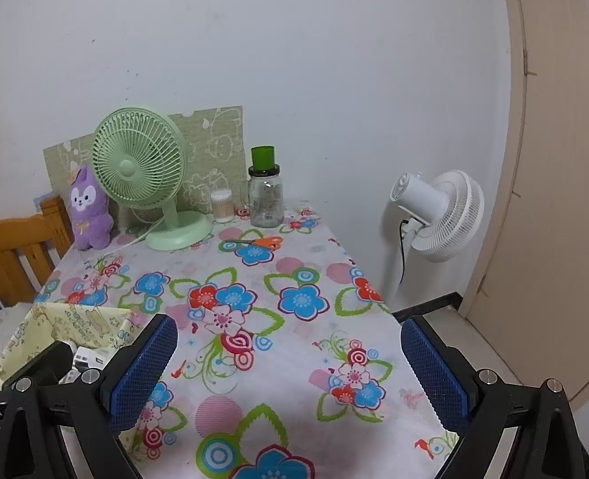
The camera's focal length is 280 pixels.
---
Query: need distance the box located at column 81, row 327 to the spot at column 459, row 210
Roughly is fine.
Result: 84 cm.
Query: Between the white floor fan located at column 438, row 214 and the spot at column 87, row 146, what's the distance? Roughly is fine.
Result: 99 cm.
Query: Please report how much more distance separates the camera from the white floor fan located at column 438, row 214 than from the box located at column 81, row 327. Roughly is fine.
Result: 42 cm.
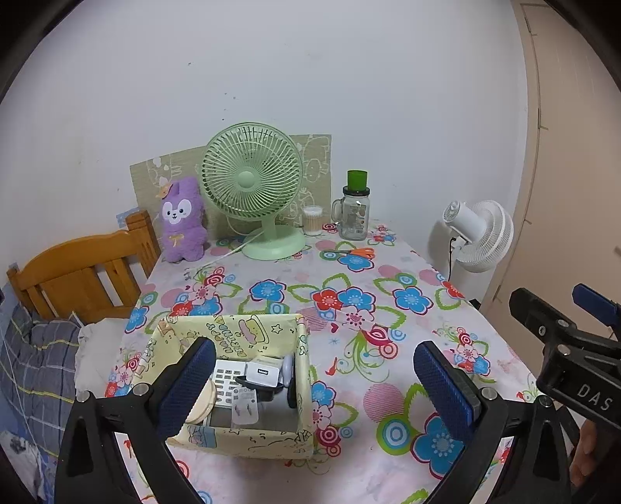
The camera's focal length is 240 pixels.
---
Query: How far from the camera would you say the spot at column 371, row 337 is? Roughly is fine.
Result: 37 cm.
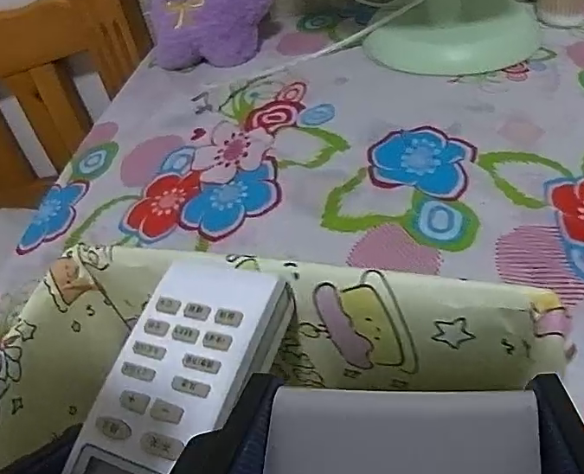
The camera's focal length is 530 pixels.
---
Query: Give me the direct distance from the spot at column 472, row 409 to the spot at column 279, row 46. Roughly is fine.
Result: 50 cm.
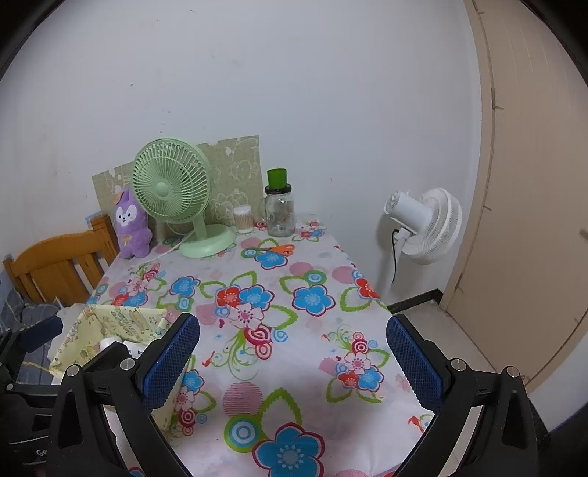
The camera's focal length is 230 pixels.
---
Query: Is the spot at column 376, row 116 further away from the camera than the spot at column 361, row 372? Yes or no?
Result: Yes.
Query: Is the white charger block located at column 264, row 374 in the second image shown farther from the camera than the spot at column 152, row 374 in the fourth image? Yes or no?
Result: Yes.
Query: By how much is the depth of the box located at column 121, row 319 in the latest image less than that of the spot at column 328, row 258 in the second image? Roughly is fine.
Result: 29 cm.
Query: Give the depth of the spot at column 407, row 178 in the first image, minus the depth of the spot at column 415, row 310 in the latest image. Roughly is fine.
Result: -55 cm.
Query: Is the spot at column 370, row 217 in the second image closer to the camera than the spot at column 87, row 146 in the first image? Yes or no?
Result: No.
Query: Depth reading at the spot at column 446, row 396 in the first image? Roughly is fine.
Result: 7 cm.
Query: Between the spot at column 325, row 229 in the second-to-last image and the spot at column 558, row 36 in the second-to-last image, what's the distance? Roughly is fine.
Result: 32 cm.
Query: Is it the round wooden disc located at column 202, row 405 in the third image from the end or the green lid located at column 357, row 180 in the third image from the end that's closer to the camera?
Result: The round wooden disc.
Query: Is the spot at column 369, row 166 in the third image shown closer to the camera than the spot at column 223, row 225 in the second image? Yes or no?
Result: Yes.
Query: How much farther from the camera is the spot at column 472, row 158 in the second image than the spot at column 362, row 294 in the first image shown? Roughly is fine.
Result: 29 cm.
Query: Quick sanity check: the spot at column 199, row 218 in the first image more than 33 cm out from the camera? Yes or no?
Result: Yes.
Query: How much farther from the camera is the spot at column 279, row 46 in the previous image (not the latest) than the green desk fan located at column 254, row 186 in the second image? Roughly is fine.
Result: 10 cm.
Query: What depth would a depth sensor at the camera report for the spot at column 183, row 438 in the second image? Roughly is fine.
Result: 15 cm.
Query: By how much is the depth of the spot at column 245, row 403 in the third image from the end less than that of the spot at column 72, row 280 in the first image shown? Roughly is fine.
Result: 25 cm.
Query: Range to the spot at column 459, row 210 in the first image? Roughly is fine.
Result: 64 cm.
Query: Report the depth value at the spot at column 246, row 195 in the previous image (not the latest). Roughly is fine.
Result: 37 cm.
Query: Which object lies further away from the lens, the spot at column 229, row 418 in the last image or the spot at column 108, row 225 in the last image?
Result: The spot at column 108, row 225 in the last image.
